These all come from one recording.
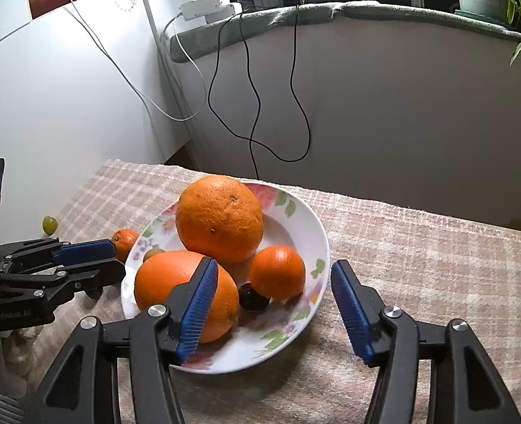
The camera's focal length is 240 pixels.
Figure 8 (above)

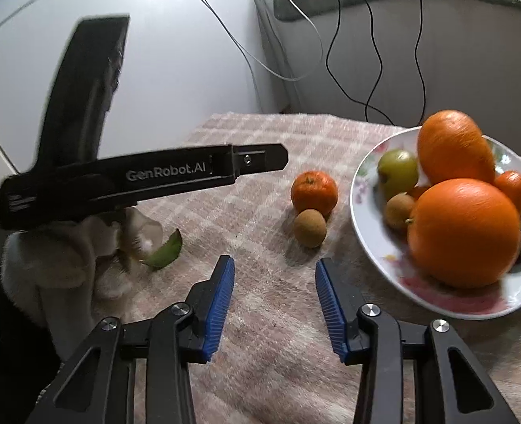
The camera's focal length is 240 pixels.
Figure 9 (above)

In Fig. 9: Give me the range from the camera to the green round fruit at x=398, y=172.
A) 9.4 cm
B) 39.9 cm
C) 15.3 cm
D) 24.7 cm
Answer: C
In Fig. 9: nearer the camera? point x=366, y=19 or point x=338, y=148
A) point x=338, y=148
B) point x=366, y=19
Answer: A
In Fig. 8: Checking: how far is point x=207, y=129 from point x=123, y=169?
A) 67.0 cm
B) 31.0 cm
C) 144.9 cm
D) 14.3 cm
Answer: B
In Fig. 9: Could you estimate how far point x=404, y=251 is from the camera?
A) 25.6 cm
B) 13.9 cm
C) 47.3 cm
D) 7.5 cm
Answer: B
